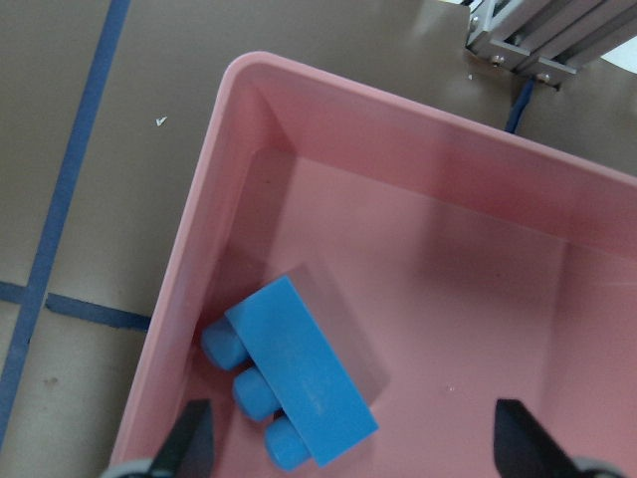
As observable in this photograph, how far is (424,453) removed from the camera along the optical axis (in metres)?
0.284

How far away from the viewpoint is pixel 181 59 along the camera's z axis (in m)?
0.273

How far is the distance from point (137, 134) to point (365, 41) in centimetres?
14.9

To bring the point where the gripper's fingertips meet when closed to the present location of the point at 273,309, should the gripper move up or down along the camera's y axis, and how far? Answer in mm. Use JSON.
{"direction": "up", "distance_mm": 22}

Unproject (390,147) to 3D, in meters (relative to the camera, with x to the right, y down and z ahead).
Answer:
(0.034, -0.046, 0.227)

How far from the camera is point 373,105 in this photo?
187mm

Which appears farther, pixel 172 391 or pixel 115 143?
pixel 115 143

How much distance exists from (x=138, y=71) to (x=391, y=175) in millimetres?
160

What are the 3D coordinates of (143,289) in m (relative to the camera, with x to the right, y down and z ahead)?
(-0.102, 0.028, 0.266)

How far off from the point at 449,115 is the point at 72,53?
21.8 cm

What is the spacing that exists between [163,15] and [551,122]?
0.825 feet

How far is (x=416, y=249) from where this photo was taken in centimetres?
28.5

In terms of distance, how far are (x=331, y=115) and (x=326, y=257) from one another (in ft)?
0.318

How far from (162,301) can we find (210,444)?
0.178ft

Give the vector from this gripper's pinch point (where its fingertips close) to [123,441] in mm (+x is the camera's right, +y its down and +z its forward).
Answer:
(-84, 15, 7)

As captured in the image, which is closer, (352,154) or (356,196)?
(352,154)

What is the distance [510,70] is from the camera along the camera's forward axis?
0.964 feet

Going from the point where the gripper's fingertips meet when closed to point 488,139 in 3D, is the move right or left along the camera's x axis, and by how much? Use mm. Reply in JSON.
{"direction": "right", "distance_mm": 57}

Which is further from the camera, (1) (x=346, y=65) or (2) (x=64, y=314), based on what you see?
(1) (x=346, y=65)

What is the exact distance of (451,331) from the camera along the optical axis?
0.942 ft

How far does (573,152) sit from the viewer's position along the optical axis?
11.92 inches

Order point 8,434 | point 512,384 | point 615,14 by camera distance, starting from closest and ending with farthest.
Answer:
point 615,14 → point 8,434 → point 512,384

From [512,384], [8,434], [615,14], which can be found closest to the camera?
[615,14]

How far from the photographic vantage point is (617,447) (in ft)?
0.983

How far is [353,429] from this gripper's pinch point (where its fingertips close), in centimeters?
9.4

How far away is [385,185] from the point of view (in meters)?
0.284

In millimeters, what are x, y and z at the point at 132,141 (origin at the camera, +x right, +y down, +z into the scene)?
(-109, -57, 268)
